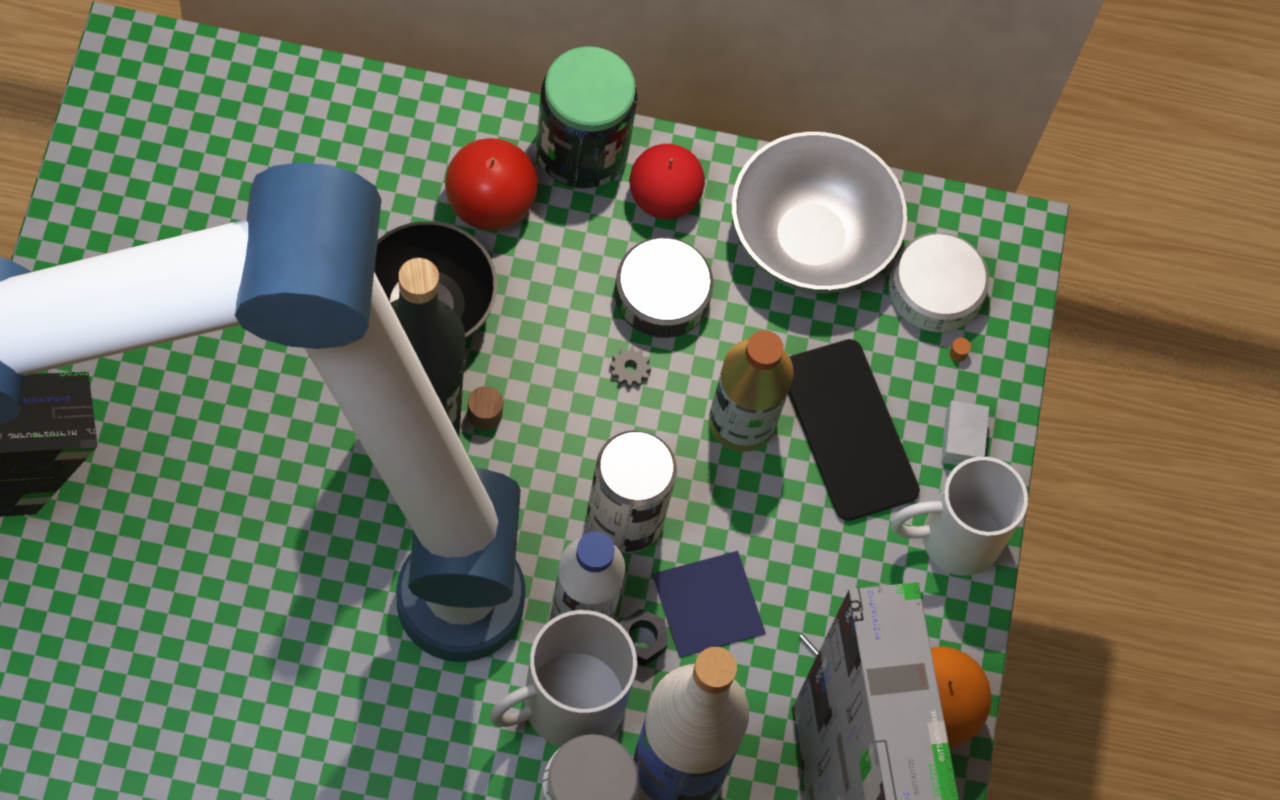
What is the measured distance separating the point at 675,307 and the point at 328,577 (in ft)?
1.244

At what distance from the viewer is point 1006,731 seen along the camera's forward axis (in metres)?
2.960

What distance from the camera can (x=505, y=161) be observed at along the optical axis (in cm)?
232.7

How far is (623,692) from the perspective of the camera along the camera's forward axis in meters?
2.114

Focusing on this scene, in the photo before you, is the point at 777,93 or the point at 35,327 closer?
the point at 35,327

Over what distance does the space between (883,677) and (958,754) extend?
1.079ft

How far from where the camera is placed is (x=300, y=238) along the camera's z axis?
5.289ft

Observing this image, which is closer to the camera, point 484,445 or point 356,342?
point 356,342

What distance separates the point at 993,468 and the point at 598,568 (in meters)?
0.355

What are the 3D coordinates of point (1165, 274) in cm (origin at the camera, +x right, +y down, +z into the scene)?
(62.5, -14.9, 319.7)

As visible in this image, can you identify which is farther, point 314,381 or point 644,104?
point 644,104

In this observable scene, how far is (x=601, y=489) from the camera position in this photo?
7.132ft

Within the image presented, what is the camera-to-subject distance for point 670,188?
92.48 inches

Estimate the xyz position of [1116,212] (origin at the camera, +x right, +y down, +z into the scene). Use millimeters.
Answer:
(572, -225, 3225)

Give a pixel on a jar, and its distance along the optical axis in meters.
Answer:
[586, 117], 2.299 meters

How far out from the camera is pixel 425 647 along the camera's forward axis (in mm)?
2210

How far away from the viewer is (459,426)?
2.280m

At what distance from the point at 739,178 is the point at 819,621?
399mm

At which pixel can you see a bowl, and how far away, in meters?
[818, 212], 2.411 meters
